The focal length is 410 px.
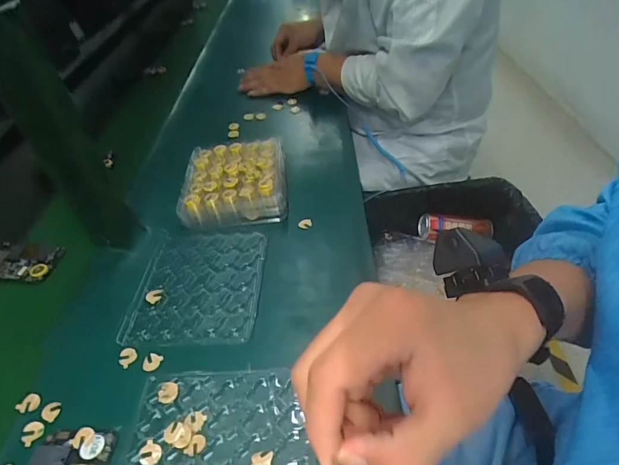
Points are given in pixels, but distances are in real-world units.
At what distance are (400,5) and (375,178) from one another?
12.91 inches

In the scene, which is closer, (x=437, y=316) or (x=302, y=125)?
(x=437, y=316)

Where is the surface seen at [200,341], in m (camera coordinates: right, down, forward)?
(-0.115, 0.116, 0.440)

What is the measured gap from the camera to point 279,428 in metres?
0.365

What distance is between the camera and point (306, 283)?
19.20 inches

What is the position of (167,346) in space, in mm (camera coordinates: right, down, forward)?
(-149, 120, 438)

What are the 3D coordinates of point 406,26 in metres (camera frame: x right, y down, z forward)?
(0.165, -0.349, 0.689)

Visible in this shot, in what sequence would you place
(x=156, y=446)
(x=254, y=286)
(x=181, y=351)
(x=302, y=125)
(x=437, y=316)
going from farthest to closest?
1. (x=302, y=125)
2. (x=254, y=286)
3. (x=181, y=351)
4. (x=156, y=446)
5. (x=437, y=316)

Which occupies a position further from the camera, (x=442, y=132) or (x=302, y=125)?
(x=442, y=132)

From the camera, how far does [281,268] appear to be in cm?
49.7

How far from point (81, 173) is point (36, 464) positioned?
294 mm

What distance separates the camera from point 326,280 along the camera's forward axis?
49.6cm

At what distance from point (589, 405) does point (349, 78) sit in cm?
75.7

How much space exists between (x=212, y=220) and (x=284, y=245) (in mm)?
110

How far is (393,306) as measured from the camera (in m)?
0.201

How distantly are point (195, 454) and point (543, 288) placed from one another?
30.8 cm

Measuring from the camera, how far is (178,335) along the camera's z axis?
1.460 feet

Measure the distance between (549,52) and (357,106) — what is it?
57.3 centimetres

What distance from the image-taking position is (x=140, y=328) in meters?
0.458

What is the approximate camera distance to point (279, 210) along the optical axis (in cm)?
56.5

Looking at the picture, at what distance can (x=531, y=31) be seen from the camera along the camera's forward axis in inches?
36.40

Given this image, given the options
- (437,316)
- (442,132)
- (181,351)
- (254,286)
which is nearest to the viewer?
(437,316)

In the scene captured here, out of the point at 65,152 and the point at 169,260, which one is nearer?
the point at 65,152
